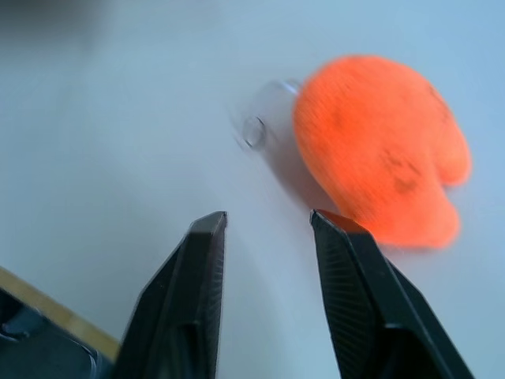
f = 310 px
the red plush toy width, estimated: 10.8 cm.
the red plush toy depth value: 13.5 cm.
